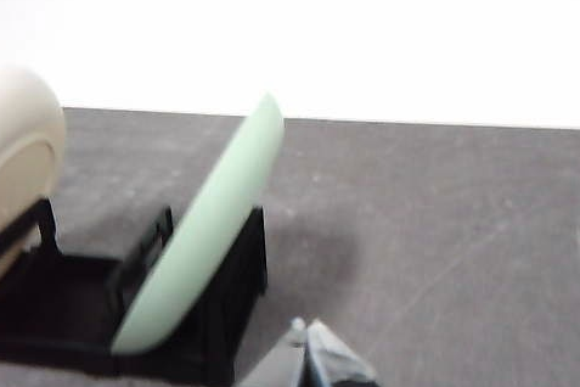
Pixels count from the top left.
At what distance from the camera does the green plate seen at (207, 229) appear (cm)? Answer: 27 cm.
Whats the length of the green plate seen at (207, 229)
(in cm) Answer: 17 cm.
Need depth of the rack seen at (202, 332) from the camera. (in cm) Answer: 34 cm.
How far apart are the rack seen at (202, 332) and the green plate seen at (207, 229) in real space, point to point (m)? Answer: 0.10 m.
